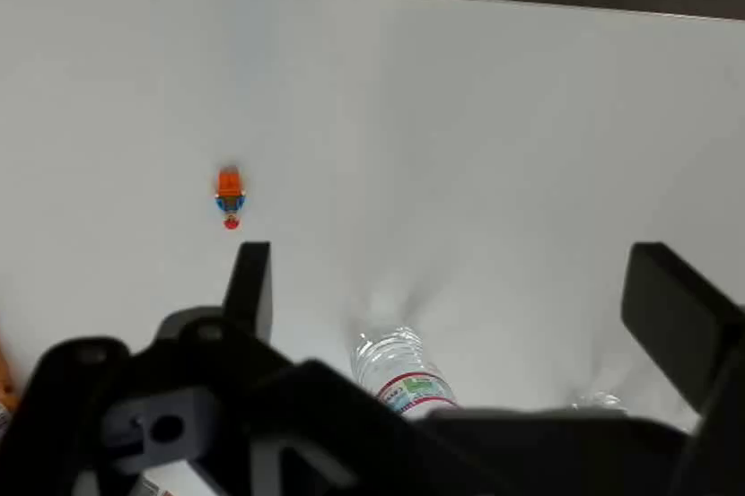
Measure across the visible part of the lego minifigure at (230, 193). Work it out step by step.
True size ≈ 5.0 cm
Edge pixels: (230, 166), (230, 229)
Apparent size = 229 − 166 = 63 px
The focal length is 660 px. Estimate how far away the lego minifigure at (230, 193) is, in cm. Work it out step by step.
Distance = focal length × true size ÷ apparent size = 660 × 5.0 ÷ 63 = 52.4 cm
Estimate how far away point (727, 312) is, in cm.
12.7
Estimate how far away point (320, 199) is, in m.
0.534
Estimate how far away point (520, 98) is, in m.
0.535
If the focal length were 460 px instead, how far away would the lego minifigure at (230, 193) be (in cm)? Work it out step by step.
Distance = focal length × true size ÷ apparent size = 460 × 5.0 ÷ 63 = 36.5 cm
